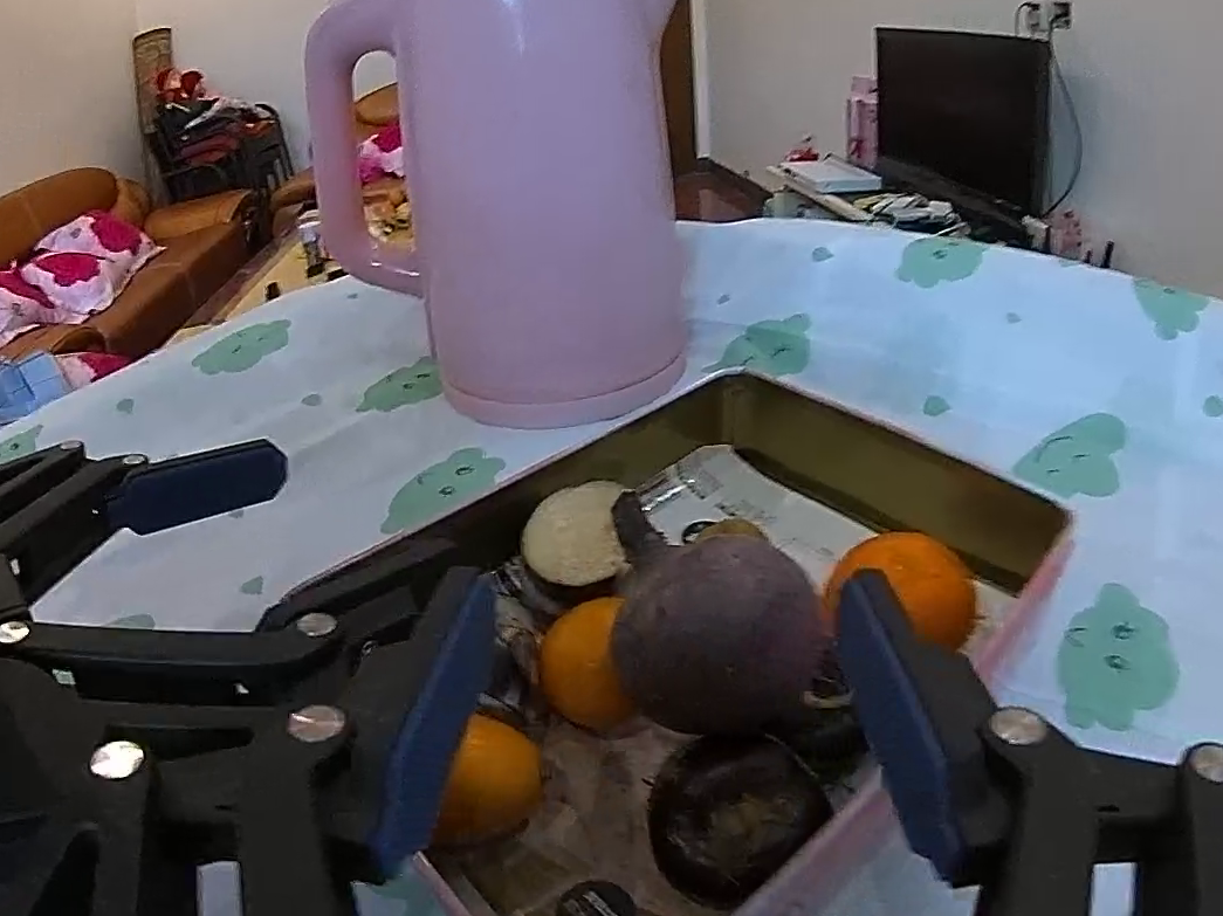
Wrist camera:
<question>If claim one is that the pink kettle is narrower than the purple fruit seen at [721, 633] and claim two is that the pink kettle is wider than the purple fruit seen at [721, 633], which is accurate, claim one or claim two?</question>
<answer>claim two</answer>
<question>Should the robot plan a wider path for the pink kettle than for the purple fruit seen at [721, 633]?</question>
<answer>yes</answer>
